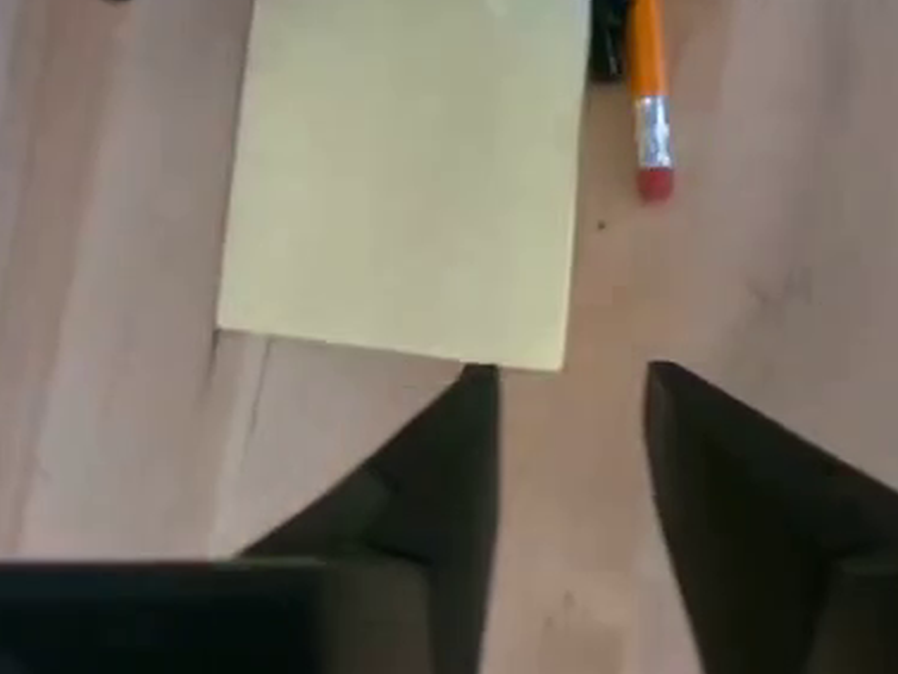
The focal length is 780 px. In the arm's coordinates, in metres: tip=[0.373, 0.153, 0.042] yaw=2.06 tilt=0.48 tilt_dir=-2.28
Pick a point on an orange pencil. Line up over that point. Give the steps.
Orange pencil: at (641, 39)
Going straight down, the gripper lands at: (609, 390)
Offset right in the picture ≈ 0.006 m
Offset up in the picture ≈ 0.069 m
Picture right, in the arm's axes = (cos(yaw), sin(yaw)) = (cos(2.06), sin(2.06)) = (-0.470, 0.883)
Picture up, in the arm's axes = (-sin(yaw), cos(yaw)) = (-0.883, -0.470)
Move = offset right × picture right + offset up × picture up = 0.006 × (-0.470, 0.883) + 0.069 × (-0.883, -0.470) = (-0.064, -0.027) m
Target = tip + move = (0.373, 0.153) + (-0.064, -0.027) = (0.309, 0.126) m
Distance to move = √((-0.064)² + (-0.027)²) = 0.069 m
Lined up before moving (within 0.02 m)? 0.069 ≥ 0.02, so no
